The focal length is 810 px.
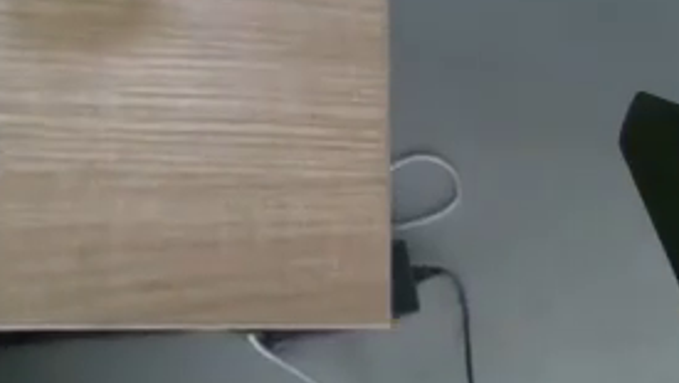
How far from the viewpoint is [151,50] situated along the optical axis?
32.3 centimetres

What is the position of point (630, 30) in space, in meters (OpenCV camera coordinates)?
(0.451, -0.254, 1.327)

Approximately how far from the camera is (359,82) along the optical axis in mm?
347

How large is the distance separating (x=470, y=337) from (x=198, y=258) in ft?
3.041

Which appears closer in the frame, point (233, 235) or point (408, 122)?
point (233, 235)

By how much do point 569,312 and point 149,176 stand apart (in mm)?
1029

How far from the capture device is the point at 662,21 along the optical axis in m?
1.345

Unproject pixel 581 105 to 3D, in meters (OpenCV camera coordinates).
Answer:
(0.364, -0.134, 1.289)

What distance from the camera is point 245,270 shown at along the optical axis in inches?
12.81

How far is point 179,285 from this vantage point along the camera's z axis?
31.7 cm

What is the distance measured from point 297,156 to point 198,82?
51 mm

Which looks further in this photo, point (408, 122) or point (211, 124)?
point (408, 122)

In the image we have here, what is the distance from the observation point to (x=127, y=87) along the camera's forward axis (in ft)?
1.046

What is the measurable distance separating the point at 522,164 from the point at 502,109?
86mm

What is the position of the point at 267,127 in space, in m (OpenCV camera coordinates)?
(-0.030, -0.027, 0.334)

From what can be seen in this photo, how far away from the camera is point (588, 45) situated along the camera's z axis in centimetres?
130.5

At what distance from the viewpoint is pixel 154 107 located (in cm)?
32.1

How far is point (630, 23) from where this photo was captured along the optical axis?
132.9cm

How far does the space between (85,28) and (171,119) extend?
51 millimetres

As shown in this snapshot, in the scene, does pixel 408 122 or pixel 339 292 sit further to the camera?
pixel 408 122

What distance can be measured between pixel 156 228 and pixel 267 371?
83.0cm
